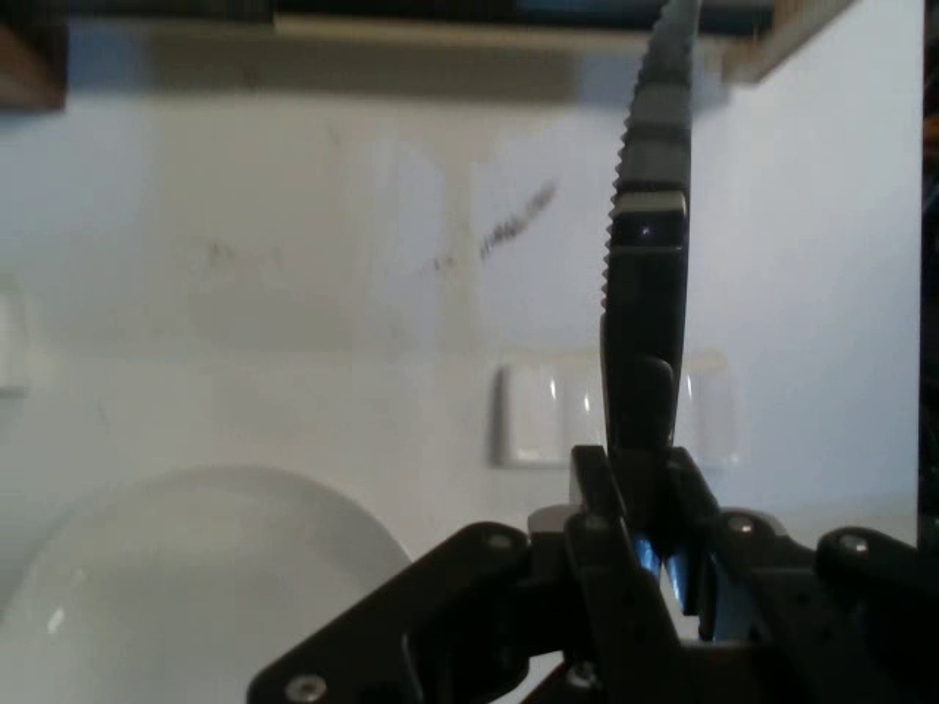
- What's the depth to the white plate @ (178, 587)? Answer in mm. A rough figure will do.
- About 382 mm.
